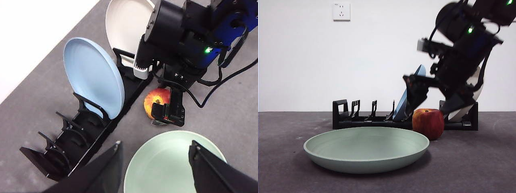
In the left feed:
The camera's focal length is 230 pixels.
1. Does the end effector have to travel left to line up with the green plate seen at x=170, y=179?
No.
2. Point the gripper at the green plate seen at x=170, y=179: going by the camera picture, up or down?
down
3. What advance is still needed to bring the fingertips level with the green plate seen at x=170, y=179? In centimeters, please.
26.2
